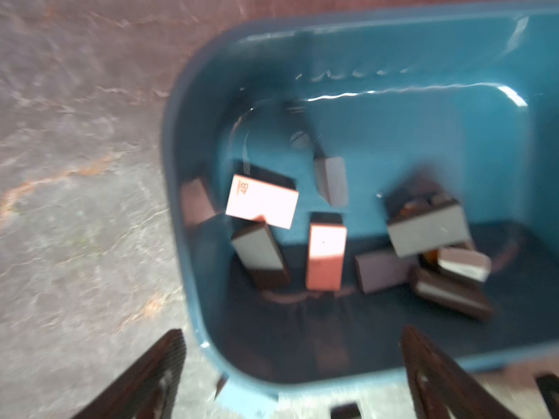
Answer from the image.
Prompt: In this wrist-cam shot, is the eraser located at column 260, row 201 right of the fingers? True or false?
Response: False

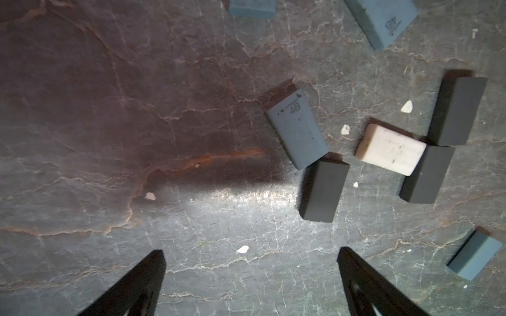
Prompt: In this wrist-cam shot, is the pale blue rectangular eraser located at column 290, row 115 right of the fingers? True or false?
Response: True

